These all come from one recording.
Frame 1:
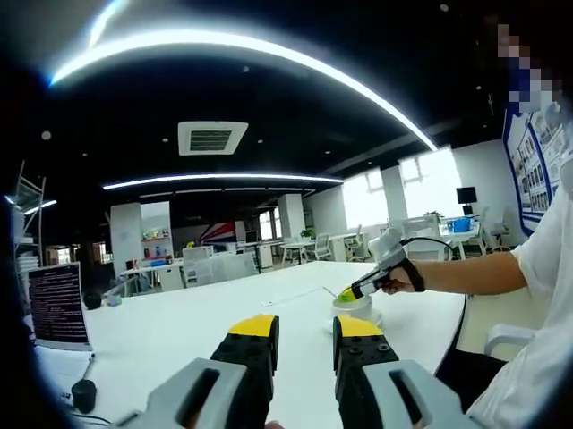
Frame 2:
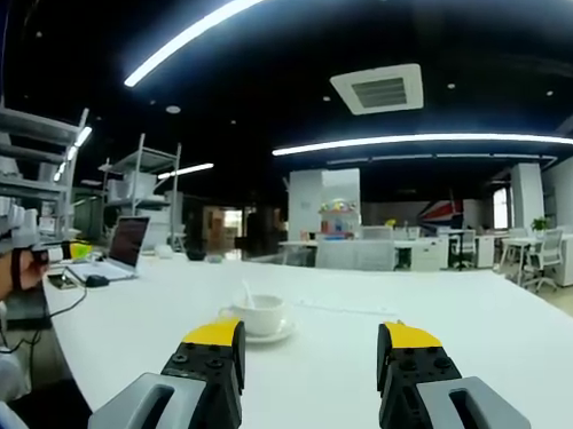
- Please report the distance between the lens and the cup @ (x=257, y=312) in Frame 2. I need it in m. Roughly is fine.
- 0.4 meters
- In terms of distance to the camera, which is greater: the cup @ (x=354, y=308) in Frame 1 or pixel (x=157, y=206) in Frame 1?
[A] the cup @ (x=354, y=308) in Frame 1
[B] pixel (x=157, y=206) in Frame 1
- [B] pixel (x=157, y=206) in Frame 1
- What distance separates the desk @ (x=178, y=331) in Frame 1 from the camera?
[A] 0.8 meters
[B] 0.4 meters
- [B] 0.4 meters
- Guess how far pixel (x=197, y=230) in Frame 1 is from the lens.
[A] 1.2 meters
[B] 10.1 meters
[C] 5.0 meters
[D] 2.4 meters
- [C] 5.0 meters
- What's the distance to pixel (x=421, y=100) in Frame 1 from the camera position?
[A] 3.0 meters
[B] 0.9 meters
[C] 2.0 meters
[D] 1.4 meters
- [C] 2.0 meters
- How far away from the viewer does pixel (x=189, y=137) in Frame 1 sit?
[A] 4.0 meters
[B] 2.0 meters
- [B] 2.0 meters
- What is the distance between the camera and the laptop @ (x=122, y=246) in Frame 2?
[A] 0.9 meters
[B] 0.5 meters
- [A] 0.9 meters
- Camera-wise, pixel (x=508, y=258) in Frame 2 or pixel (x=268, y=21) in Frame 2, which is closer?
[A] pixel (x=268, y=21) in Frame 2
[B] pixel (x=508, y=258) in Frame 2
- [A] pixel (x=268, y=21) in Frame 2
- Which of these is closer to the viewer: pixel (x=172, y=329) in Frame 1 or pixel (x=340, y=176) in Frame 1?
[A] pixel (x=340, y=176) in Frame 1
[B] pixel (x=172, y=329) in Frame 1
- [B] pixel (x=172, y=329) in Frame 1
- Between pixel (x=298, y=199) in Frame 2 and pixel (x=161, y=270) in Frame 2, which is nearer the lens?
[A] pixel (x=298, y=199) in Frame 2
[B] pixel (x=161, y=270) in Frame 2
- [B] pixel (x=161, y=270) in Frame 2
